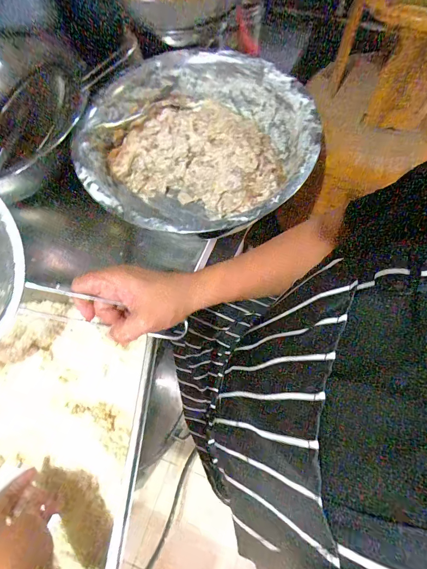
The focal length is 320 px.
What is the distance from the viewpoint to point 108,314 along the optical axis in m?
0.321

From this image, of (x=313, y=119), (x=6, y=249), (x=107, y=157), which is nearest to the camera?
(x=6, y=249)

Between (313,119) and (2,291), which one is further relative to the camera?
(313,119)

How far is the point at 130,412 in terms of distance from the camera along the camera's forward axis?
15.17 inches

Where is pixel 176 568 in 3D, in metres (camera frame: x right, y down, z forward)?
(-0.119, 0.908, 1.009)

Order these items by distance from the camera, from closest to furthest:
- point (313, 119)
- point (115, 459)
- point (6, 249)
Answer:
point (6, 249)
point (115, 459)
point (313, 119)

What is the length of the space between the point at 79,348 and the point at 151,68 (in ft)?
1.529

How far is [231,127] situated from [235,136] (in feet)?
0.080

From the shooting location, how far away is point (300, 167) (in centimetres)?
42.4

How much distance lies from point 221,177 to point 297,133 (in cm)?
13.4

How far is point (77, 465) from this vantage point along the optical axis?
0.358m

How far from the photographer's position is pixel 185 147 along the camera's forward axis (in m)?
0.516

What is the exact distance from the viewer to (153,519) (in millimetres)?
1051

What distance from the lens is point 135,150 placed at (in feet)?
1.718

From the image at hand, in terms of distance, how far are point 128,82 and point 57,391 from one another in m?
0.480

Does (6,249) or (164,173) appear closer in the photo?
(6,249)

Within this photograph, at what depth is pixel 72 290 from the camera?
308 mm

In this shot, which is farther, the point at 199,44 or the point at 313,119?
the point at 199,44

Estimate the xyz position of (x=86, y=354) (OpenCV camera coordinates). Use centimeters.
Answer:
(-15.3, 8.5, 38.0)

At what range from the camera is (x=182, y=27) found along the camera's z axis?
0.494 meters

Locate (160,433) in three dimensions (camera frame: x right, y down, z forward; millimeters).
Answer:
(-155, 440, 931)

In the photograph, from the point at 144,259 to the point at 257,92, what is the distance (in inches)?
13.41

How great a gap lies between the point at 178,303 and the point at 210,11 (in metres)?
0.489
